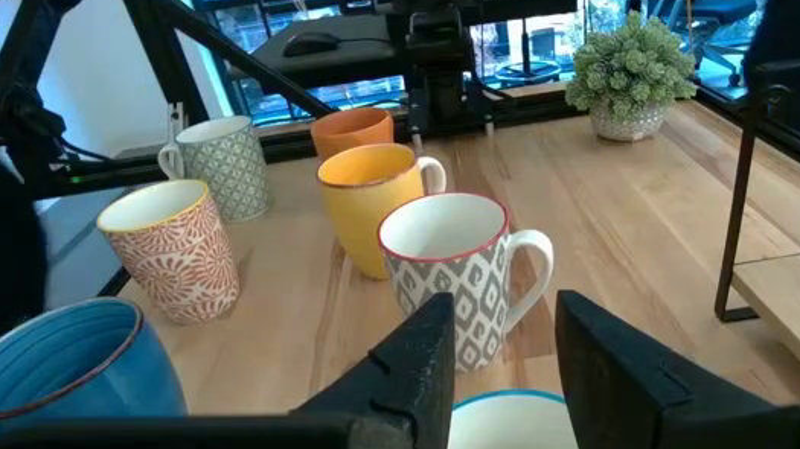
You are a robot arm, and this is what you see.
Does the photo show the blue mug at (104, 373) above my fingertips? no
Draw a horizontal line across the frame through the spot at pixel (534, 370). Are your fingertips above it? yes
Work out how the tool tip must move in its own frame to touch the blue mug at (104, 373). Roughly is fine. 190 millimetres left, 99 millimetres down and 108 millimetres forward
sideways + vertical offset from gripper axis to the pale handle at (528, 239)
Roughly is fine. 31 millimetres right and 60 millimetres down
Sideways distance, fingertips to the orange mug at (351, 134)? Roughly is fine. 124 millimetres left
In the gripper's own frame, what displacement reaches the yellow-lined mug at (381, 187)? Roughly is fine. 73 millimetres left, 52 millimetres down and 281 millimetres forward
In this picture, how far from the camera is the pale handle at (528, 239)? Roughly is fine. 308 millimetres
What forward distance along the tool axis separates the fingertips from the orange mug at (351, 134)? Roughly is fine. 415 millimetres
